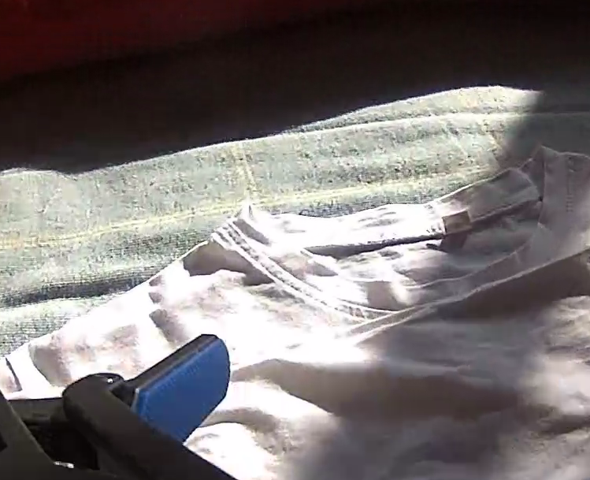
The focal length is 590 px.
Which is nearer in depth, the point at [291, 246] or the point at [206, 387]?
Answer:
Closer: the point at [206, 387]
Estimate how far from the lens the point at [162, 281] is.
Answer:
It's about 282 mm away.
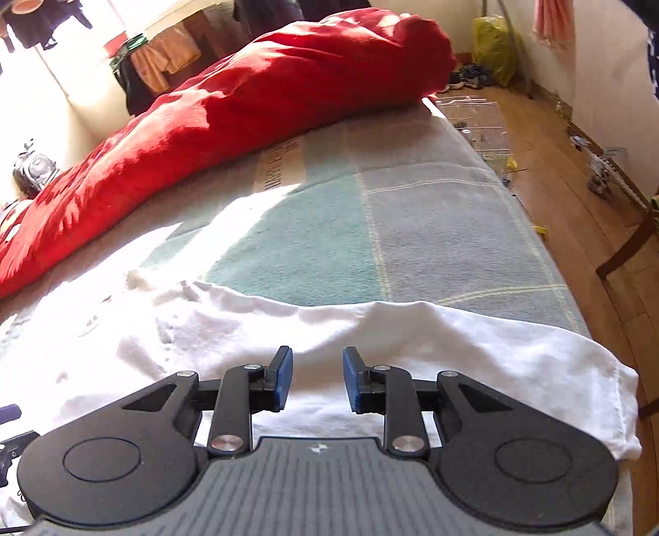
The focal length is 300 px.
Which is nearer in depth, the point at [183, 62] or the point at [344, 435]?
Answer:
Closer: the point at [344, 435]
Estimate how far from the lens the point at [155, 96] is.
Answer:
It's about 1250 mm away.
